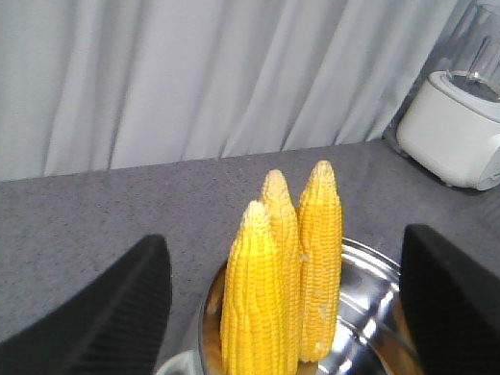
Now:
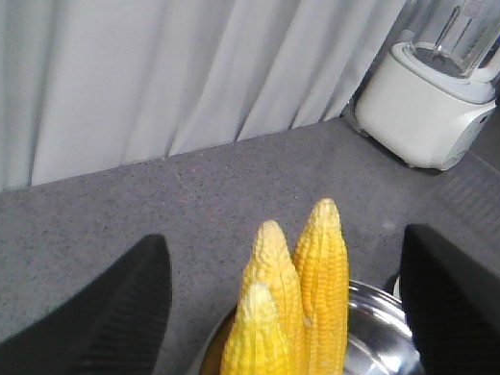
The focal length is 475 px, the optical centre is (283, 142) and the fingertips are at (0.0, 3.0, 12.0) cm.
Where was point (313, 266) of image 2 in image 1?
[311, 212]
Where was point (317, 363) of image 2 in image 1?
[312, 293]
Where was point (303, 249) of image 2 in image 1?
[304, 199]
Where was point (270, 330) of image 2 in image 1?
[262, 234]
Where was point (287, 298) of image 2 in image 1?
[284, 227]
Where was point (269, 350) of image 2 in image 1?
[261, 247]
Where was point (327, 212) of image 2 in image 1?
[323, 169]
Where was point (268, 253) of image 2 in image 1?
[272, 192]
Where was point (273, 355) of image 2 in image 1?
[263, 251]
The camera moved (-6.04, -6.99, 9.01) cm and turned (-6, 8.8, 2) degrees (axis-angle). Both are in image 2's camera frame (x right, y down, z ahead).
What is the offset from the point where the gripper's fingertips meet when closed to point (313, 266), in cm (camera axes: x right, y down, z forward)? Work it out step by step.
Match in image 1: (311, 212)
Lens distortion: small
Corrected for the turn = (311, 212) rotated by (6, -8.8, -2) degrees = (239, 162)
Parallax in y = 162 - 266 = -104 px
Pixels from centre = 162 - 142 = 20 px
Depth = (focal length * move down - pixels from centre * move ahead) / parallax = (475 * (-6.99) - 20 * 9.01) / (-104) = (-3320.25 - 180.2) / (-104) = -3500.45 / (-104) = 33.7 cm
Right of the camera = (x - centre x) * depth / focal length = (313 - 283) * 33.7 / 475 = 2.1 cm
Down from the camera = (y - centre y) * depth / focal length = (266 - 142) * 33.7 / 475 = 8.8 cm
Offset = (right, down, depth) - fingertips = (2.1, 8.8, 33.7) - (0.0, 3.0, 12.0) = (2.1, 5.8, 21.7) cm
Between the fingers? no
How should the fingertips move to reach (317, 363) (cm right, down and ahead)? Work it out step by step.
Match in image 1: (312, 293)
Lens distortion: small
Corrected for the turn = (312, 293) rotated by (6, -8.8, -2) degrees = (243, 240)
Parallax in y = 240 - 363 = -123 px
Pixels from centre = 240 - 142 = 98 px
Depth = (focal length * move down - pixels from centre * move ahead) / parallax = (475 * (-6.99) - 98 * 9.01) / (-123) = (-3320.25 - 882.98) / (-123) = -4203.23 / (-123) = 34.2 cm
Right of the camera ~ 2.4 cm
Down from the camera ~ 15.7 cm
Offset = (right, down, depth) - fingertips = (2.4, 15.7, 34.2) - (0.0, 3.0, 12.0) = (2.4, 12.7, 22.2) cm
Between the fingers? no
